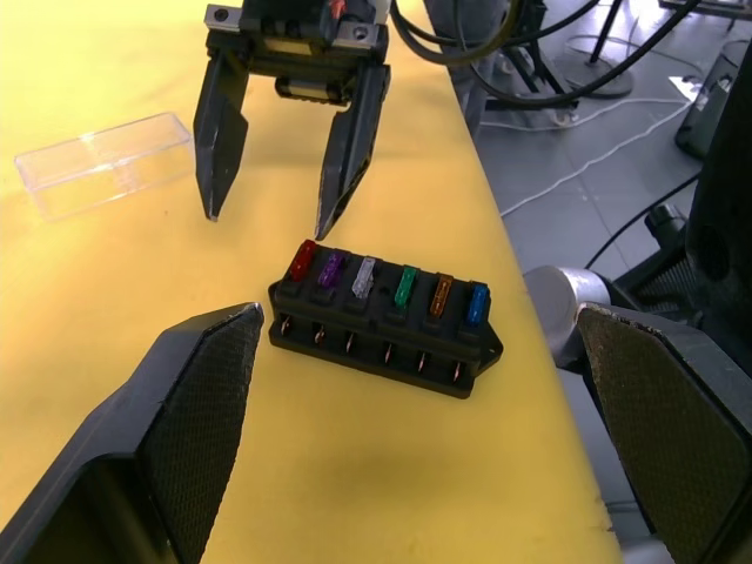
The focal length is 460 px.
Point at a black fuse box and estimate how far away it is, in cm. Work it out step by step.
Pixel: (411, 346)
Endpoints: (371, 372), (400, 265)
Apparent span = √((400 − 371)² + (372 − 265)²) = 111 px
Physical span ≈ 4.8 cm
Depth = focal length × physical span ÷ apparent span = 460 × 4.8 ÷ 111 = 19.9 cm
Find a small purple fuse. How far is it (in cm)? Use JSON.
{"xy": [330, 275], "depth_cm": 19.8}
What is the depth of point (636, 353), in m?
0.081
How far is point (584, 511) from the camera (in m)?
0.174
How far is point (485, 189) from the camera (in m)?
0.297
